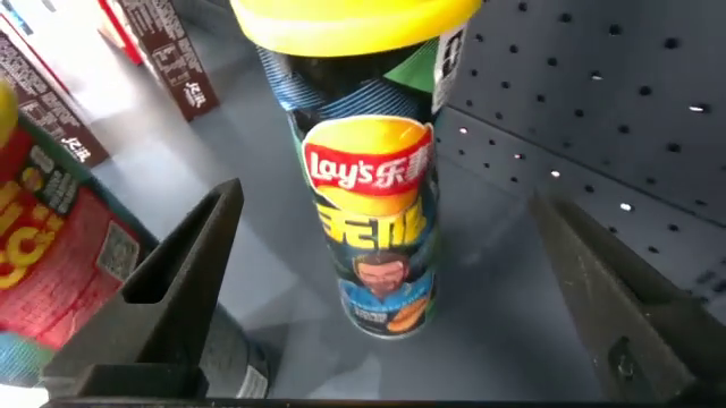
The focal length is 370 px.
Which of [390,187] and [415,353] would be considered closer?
[390,187]

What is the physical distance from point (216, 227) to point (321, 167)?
4.3cm

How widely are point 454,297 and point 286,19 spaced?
0.22m

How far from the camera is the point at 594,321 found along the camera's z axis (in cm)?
8.4

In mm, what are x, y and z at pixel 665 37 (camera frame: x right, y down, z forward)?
(143, -77, 173)

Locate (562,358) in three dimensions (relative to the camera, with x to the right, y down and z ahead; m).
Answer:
(0.126, 0.097, 0.230)

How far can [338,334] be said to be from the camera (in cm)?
25.3

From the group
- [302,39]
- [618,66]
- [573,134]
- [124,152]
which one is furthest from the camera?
[124,152]

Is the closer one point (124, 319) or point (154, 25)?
point (124, 319)

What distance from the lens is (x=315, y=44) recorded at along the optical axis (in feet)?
0.30

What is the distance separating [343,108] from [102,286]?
89 millimetres

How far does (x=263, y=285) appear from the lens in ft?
0.92

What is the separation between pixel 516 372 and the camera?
0.750ft

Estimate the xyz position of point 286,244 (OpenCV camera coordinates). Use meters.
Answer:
(-0.060, 0.034, 0.303)

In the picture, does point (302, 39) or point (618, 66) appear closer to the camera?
point (302, 39)

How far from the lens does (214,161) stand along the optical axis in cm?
38.0

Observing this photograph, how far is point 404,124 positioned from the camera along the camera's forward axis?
11.3 centimetres

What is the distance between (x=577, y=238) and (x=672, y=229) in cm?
19.0

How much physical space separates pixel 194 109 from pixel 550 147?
0.37 meters

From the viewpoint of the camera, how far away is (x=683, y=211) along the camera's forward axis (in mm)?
211

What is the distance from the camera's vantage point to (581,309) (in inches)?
3.51

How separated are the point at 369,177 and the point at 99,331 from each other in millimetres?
83

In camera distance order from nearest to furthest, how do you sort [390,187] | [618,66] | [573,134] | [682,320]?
[682,320] < [390,187] < [618,66] < [573,134]
